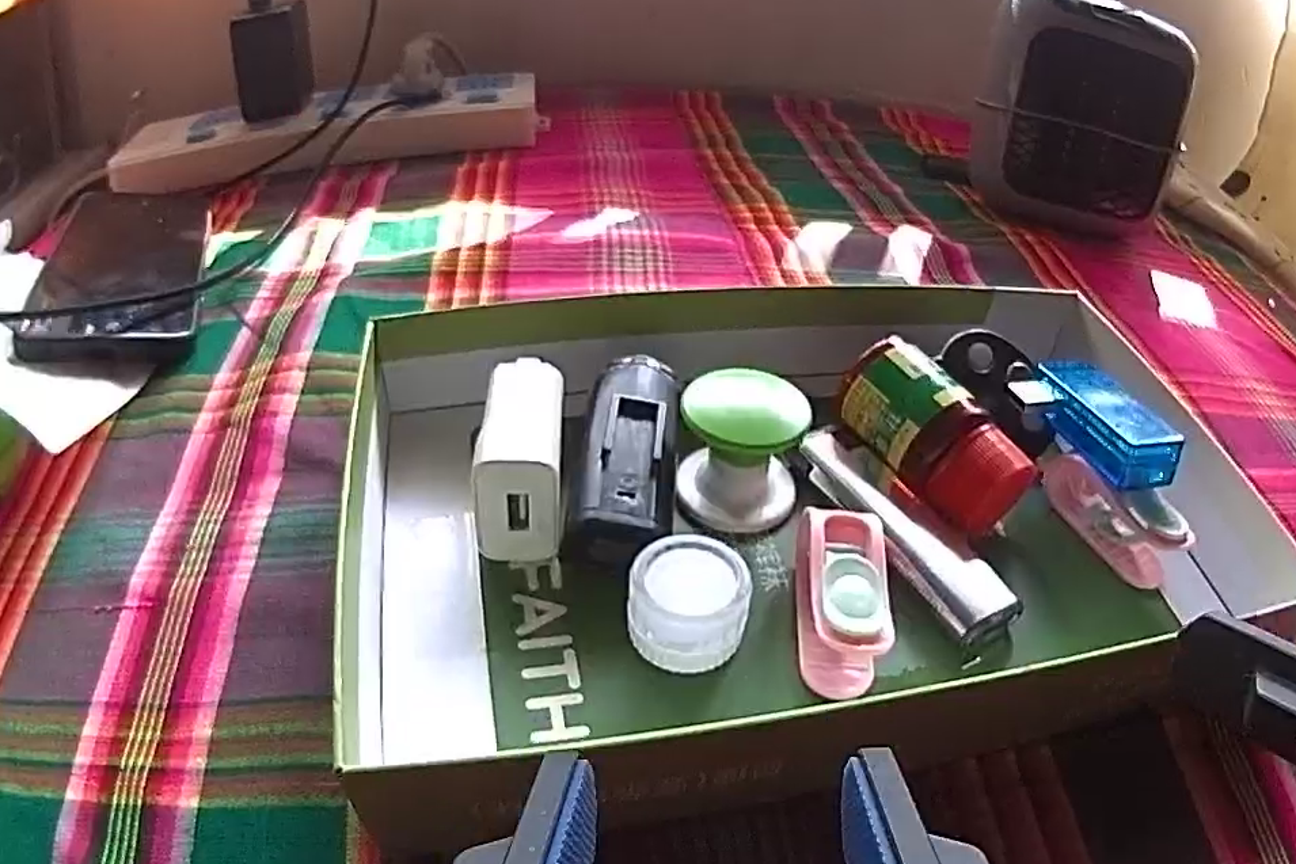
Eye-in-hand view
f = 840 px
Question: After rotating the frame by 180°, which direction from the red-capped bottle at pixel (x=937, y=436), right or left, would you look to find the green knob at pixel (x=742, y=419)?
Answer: Right.

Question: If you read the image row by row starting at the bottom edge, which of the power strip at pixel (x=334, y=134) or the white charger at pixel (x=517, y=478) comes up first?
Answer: The white charger.

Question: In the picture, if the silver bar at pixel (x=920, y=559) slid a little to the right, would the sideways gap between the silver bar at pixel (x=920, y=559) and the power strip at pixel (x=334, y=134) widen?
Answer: Yes.

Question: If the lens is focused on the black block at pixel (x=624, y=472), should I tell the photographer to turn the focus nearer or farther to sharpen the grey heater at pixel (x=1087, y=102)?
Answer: Farther.

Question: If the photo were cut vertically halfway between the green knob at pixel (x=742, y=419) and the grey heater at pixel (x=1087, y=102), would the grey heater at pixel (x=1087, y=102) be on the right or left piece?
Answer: Right.

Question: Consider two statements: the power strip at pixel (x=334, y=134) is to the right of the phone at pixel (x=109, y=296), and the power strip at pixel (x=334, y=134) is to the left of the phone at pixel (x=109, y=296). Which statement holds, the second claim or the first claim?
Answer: The first claim.

